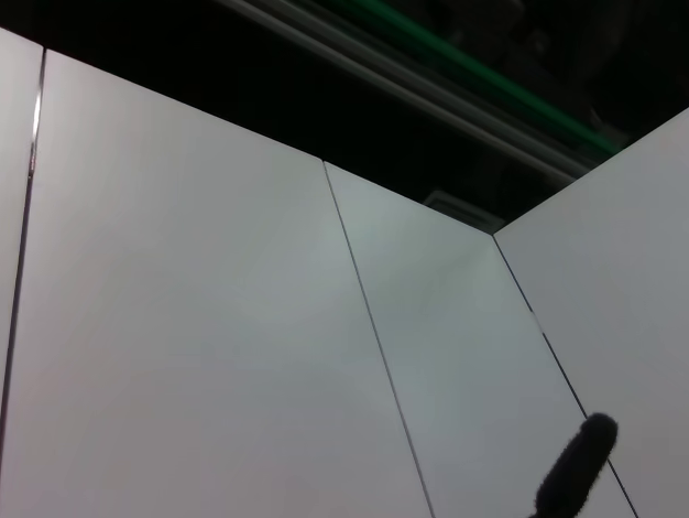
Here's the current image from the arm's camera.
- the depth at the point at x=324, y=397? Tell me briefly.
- 0.639 m or so.
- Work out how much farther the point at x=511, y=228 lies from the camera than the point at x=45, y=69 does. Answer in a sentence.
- That's about 0.401 m.
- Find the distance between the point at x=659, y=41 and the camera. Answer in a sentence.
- I'd estimate 1.807 m.
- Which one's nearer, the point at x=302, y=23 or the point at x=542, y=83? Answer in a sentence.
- The point at x=302, y=23 is nearer the lens.
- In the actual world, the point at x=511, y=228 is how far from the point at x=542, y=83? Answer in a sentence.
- They're about 0.892 m apart.
